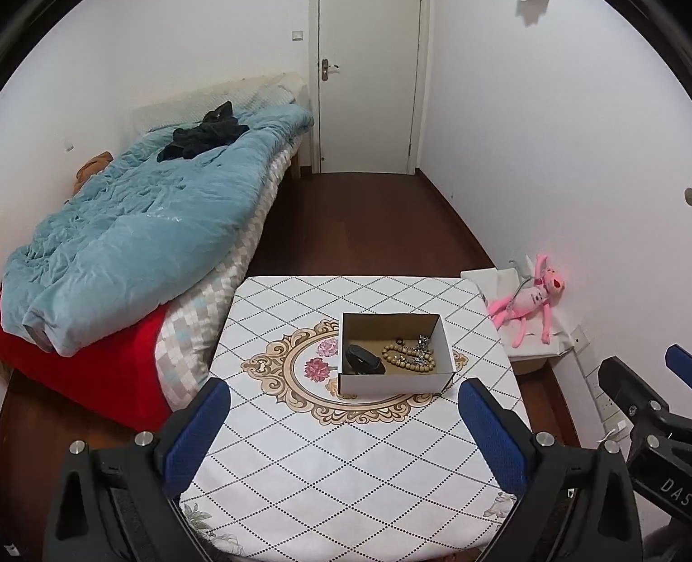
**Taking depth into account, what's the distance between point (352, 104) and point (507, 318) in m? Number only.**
1.99

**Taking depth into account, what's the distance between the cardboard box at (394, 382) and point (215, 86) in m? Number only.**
2.42

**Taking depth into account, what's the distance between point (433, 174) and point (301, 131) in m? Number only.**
1.08

